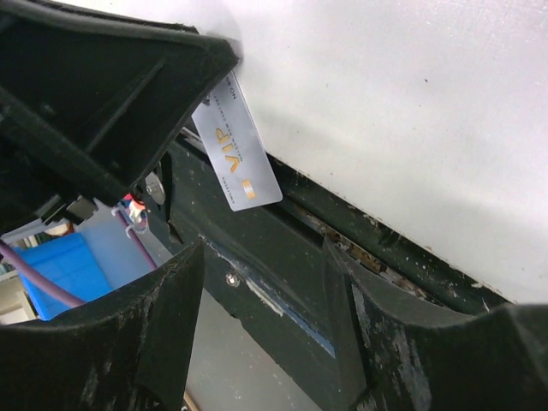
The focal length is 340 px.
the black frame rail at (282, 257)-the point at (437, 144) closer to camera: point at (437, 144)
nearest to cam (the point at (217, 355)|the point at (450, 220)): point at (450, 220)
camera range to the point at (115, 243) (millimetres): 478
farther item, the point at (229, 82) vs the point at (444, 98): point at (229, 82)
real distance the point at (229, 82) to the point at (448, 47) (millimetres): 106
